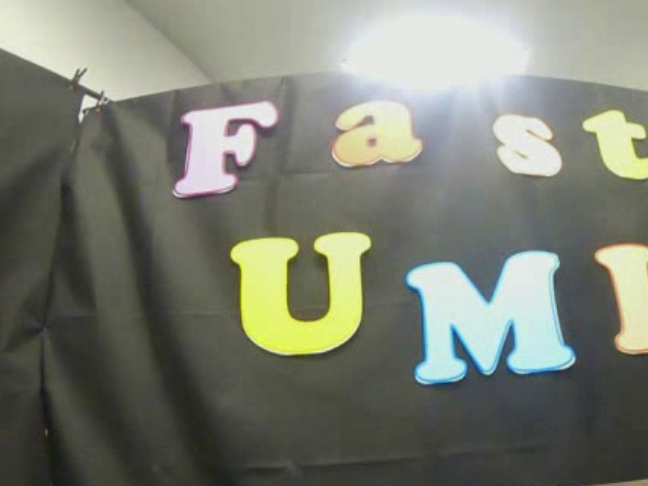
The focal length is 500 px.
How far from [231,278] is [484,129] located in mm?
794

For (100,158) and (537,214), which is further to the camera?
(100,158)

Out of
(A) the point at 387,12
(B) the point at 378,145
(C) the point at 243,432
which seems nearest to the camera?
(C) the point at 243,432

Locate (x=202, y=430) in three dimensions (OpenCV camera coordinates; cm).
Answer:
(-28.4, 45.9, 101.1)

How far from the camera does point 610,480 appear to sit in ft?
2.664

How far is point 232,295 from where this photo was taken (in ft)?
3.806

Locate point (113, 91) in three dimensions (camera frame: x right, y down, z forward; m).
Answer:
(-0.850, -0.743, 1.801)

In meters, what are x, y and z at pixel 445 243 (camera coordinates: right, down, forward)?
(0.279, -0.003, 1.139)

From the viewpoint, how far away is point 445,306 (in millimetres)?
1072

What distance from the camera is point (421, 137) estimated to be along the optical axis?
4.275ft

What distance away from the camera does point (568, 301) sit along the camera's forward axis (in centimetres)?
100.9

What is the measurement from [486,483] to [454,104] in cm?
114.0

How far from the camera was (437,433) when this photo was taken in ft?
3.144

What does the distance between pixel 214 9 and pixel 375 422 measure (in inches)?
109.05

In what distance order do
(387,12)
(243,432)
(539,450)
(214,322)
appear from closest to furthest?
(539,450) < (243,432) < (214,322) < (387,12)

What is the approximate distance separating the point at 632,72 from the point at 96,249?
3291 mm

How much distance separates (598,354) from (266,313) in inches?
29.89

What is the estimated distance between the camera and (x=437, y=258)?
3.693ft

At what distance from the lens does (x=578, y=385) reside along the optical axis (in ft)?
3.026

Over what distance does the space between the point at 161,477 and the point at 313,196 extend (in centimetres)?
85.0

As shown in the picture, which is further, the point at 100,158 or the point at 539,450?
the point at 100,158

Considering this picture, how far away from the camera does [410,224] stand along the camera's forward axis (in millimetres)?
1184

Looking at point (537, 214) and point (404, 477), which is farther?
point (537, 214)
